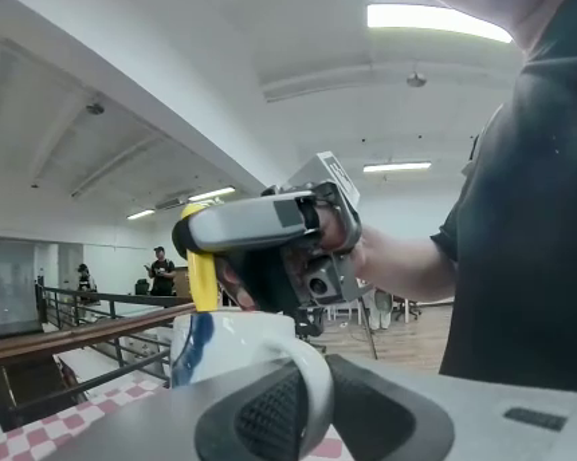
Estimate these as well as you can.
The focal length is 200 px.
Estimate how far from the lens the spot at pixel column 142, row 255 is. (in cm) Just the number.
474.5
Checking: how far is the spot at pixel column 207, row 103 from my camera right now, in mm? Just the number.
1259
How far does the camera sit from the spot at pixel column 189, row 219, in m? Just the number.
0.108
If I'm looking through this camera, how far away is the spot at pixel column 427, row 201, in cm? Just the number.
346.2
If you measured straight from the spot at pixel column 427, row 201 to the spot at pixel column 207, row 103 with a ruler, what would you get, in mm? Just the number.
3953
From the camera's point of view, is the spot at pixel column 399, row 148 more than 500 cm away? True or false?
False.
